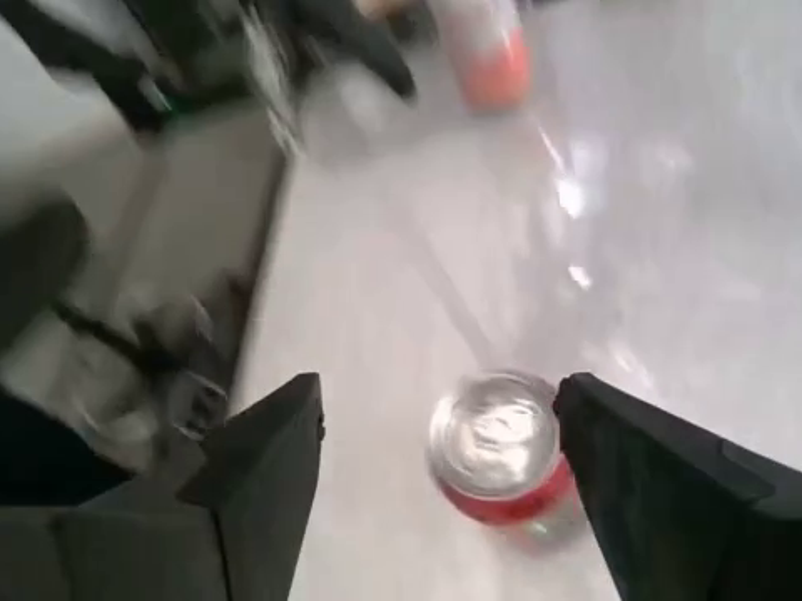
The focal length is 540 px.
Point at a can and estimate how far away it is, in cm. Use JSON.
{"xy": [498, 466], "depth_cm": 21.3}
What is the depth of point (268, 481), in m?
0.073
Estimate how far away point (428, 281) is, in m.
0.438
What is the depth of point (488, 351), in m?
0.385
